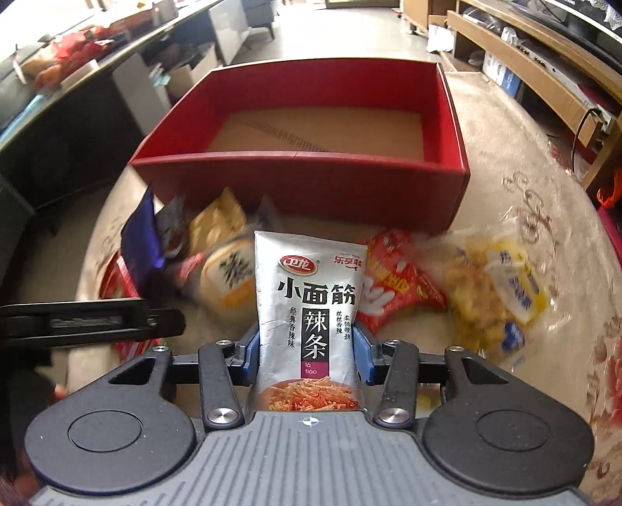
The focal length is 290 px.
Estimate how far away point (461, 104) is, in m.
0.298
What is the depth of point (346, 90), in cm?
28.3
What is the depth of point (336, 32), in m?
1.225
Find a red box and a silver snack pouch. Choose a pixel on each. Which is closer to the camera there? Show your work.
Red box: pixel (400, 192), depth: about 18.5 cm
Silver snack pouch: pixel (307, 280), depth: about 13.1 cm
Compare the depths: 13.1 < 18.5
Closer to the camera: silver snack pouch
